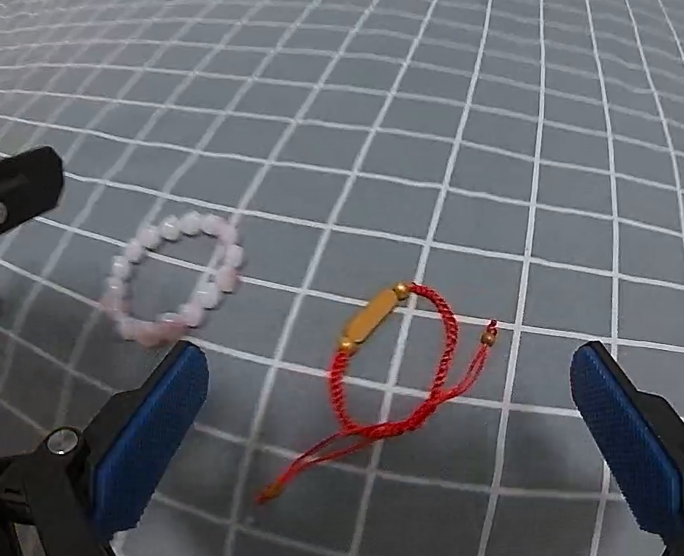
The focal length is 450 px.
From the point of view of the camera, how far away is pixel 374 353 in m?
0.191

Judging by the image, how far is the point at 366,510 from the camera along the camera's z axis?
161 mm

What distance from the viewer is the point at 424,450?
0.170 meters

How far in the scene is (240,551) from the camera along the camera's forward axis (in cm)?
15.6

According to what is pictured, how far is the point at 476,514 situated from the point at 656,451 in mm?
110

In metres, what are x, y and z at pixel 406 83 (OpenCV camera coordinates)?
(0.041, -0.128, 0.277)

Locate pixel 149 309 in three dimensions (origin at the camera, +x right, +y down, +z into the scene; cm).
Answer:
(-9.4, 1.7, 20.6)

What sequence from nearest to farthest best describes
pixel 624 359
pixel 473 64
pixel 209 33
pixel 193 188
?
pixel 624 359 → pixel 193 188 → pixel 473 64 → pixel 209 33

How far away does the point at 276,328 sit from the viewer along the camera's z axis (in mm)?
200

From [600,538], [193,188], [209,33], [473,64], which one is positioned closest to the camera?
[600,538]

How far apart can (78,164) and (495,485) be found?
30.0cm

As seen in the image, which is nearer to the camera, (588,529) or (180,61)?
(588,529)

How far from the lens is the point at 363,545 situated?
0.508 feet

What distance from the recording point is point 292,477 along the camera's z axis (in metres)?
0.168

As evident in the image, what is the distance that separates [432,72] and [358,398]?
0.731 feet

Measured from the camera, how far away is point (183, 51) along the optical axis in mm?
314

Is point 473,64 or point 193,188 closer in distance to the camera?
point 193,188

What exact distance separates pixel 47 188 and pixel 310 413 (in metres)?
0.128

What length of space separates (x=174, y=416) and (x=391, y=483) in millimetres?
101

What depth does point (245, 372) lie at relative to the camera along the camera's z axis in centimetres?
19.0

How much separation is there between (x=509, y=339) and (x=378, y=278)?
0.066 m

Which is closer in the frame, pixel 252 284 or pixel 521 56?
pixel 252 284

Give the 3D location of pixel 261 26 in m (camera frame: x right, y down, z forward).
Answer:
(-0.071, -0.202, 0.324)
